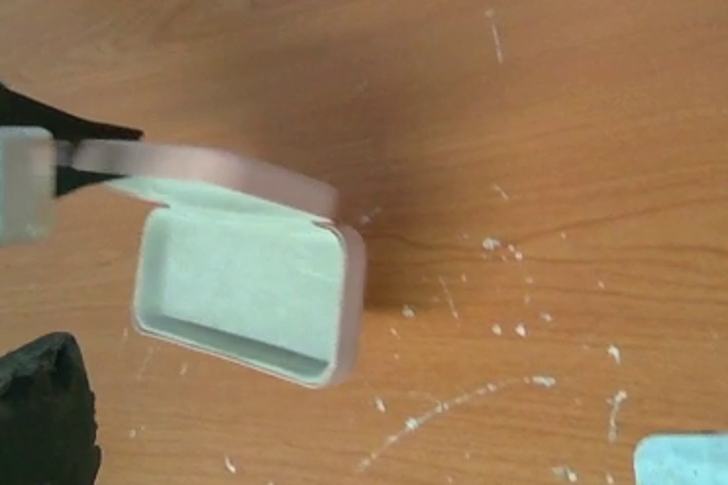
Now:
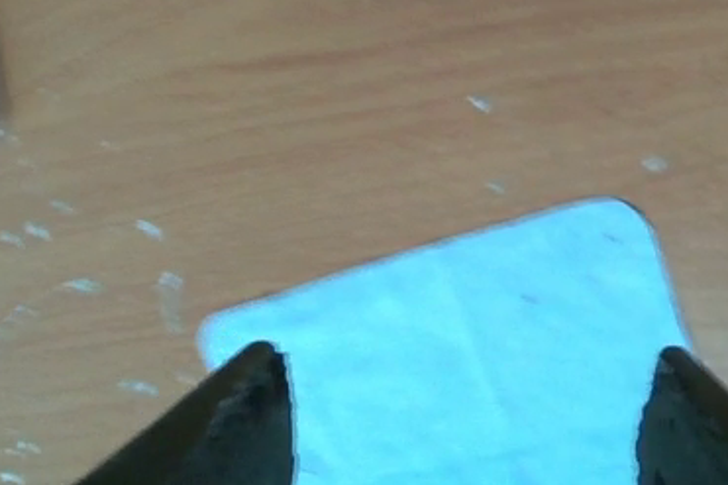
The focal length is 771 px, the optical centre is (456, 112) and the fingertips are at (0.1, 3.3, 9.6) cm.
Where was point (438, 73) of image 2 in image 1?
out of view
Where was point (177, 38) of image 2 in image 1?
[682, 223]
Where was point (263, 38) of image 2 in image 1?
out of view
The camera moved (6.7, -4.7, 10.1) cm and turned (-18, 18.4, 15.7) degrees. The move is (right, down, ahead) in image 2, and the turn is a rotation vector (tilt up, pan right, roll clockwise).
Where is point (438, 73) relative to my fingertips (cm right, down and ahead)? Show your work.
In image 1: out of view, so can't triangulate
Estimated depth ≈ 20.7 cm
Right of the camera = (x − centre x) × depth ÷ focal length = (438 − 456) × 20.7 ÷ 771 = -0.5 cm
Down from the camera = (y − centre y) × depth ÷ focal length = (73 − 112) × 20.7 ÷ 771 = -1.0 cm
Offset = (right, down, depth) − fingertips = (-0.5, -1.0, 20.7) − (0.1, 3.3, 9.6) = (-0.6, -4.3, 11.1) cm
Between the fingers? no
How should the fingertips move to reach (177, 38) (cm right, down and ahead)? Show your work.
In image 1: (682, 223)
Lens distortion: small
With the camera's turn undone = (682, 223) rotated by (18, -18.4, -15.7) degrees = (418, -50)
Shift in x = 418 − 177 = 241 px
Pixels from centre = 418 − 456 = -38 px
Depth = (focal length × move right − pixels from centre × move ahead) ÷ shift = (771 × 6.7 − (-38) × 10.1) ÷ 241 = (5165.7 − (-383.8)) ÷ 241 = 5549.5 ÷ 241 = 23.0 cm
Right of the camera = (x − centre x) × depth ÷ focal length = (177 − 456) × 23.0 ÷ 771 = -8.3 cm
Down from the camera = (y − centre y) × depth ÷ focal length = (38 − 112) × 23.0 ÷ 771 = -2.2 cm
Offset = (right, down, depth) − fingertips = (-8.3, -2.2, 23.0) − (0.1, 3.3, 9.6) = (-8.4, -5.5, 13.4) cm
Between the fingers? no
